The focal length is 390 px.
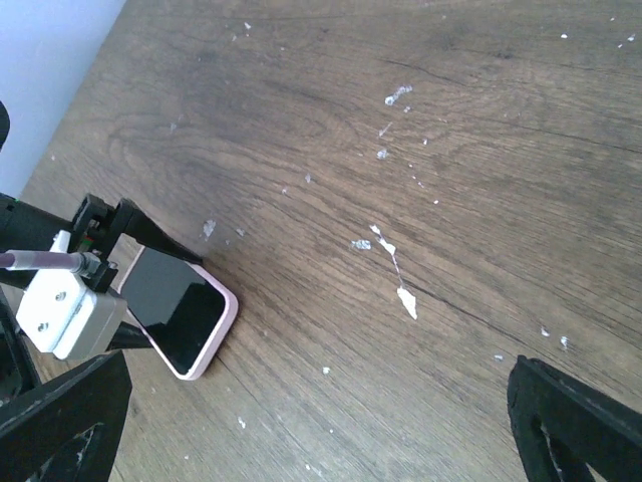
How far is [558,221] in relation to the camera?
203 mm

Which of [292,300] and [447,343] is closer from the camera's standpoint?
[447,343]

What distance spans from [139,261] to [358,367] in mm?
249

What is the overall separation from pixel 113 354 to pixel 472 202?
0.204 m

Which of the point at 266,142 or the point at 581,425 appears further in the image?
the point at 266,142

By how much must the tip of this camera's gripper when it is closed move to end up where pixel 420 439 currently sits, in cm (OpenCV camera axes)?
(5.3, 7.2, 11.4)

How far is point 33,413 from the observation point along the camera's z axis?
0.067 m

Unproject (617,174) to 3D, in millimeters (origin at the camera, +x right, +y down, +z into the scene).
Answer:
(150, -34, 195)

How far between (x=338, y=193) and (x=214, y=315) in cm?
13.3

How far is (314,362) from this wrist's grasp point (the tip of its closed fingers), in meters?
0.169

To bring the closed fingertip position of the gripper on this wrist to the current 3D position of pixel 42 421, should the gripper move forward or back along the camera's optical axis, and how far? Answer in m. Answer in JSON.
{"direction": "back", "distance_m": 0.028}

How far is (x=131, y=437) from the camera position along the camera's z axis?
1.097 ft

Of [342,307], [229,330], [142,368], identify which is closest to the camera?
[342,307]

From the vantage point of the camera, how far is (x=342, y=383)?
24.3cm

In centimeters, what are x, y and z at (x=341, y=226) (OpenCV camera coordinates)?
(1.6, -1.0, 27.8)

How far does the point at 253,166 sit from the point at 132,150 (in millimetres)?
225

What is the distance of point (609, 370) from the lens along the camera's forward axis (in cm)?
17.4

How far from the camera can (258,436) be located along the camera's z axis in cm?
26.5

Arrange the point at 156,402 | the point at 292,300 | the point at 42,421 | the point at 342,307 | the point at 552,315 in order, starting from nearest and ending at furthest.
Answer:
1. the point at 42,421
2. the point at 552,315
3. the point at 342,307
4. the point at 292,300
5. the point at 156,402

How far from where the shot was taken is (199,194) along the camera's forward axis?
1.257 ft

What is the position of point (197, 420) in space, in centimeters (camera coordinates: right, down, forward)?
(-9.4, 13.8, 29.9)

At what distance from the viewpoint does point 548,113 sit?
8.74 inches

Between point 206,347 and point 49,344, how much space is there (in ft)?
0.343

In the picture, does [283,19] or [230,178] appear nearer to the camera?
[230,178]

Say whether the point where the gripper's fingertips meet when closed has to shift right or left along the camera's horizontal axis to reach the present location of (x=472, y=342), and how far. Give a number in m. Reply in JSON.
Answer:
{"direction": "right", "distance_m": 0.081}

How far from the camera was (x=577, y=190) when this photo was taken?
0.203 metres

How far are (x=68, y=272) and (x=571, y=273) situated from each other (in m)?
0.274
